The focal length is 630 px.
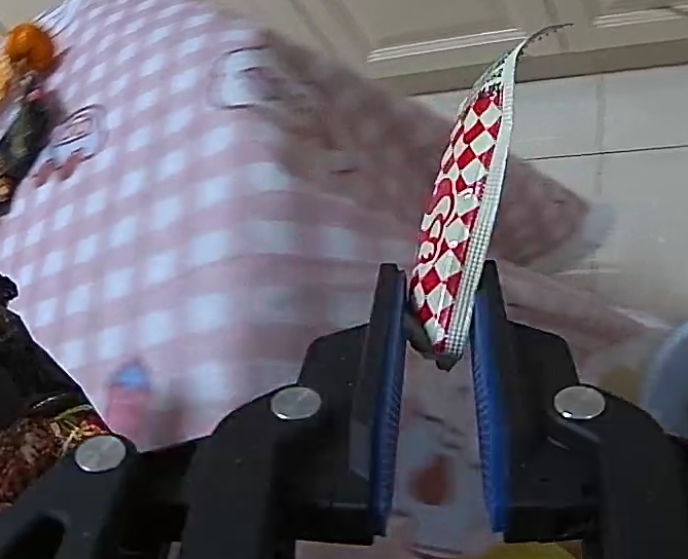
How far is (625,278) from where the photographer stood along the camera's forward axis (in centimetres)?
84.1

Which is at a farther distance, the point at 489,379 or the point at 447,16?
the point at 447,16

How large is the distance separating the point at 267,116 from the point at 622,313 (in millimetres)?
234

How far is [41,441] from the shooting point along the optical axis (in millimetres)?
154

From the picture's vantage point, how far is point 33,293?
26.5 cm

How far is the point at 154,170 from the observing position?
25.3 cm

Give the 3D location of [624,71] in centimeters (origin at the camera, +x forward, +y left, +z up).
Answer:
(94.5, -46.8, 33.6)

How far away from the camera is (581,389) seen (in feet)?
0.275

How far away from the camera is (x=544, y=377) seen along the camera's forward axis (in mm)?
90

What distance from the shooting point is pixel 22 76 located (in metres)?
0.340

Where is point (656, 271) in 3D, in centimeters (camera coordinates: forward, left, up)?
(82.2, -43.5, -0.5)

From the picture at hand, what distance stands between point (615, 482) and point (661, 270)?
0.854 m

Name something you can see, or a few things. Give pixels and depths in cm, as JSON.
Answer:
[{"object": "red-and-white checked wrapper", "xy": [465, 210], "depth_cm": 11.6}]

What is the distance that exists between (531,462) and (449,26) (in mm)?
983

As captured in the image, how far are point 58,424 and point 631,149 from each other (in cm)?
94.2

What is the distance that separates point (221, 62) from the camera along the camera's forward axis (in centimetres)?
26.6

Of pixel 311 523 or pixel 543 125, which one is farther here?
pixel 543 125

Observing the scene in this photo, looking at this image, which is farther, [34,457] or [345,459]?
[34,457]
